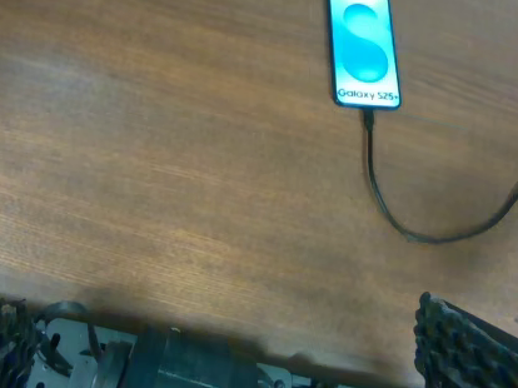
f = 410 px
Looking at this frame, should the TCP go left to align with the phone at pixel x=362, y=33?
no
Does the TCP fall short of the phone at pixel x=362, y=33 after 20 centimetres along its heading?
yes
